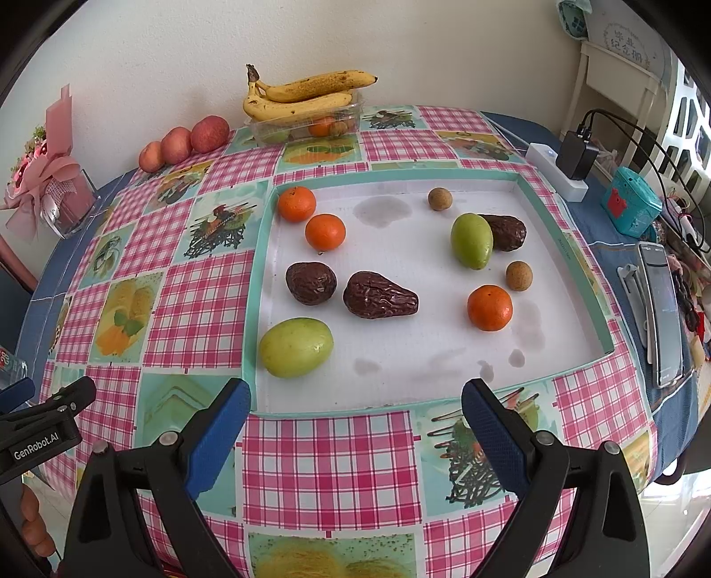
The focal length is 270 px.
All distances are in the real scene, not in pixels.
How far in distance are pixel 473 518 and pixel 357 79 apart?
1.741 feet

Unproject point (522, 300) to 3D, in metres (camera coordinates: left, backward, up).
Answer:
(-0.147, -0.207, 0.005)

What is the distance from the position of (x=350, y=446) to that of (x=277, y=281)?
0.492 feet

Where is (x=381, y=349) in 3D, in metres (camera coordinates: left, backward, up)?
(-0.020, -0.198, -0.032)

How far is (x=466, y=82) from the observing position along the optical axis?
1.244 feet

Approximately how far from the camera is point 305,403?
18.3 cm

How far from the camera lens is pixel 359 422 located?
0.175 meters

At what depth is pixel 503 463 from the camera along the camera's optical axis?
2.60 inches

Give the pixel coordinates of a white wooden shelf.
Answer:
[622, 76]

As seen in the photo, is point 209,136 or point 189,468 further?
point 209,136

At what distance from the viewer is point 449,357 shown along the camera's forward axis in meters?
0.190

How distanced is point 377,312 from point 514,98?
59.7 centimetres

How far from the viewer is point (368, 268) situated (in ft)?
0.767

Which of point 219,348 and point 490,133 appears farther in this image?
point 490,133

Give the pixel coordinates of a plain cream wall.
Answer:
[156,67]

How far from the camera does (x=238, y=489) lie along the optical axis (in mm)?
151

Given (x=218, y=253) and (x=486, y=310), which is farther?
(x=218, y=253)

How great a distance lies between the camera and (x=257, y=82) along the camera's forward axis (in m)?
0.309

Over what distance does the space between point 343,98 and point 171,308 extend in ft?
1.234
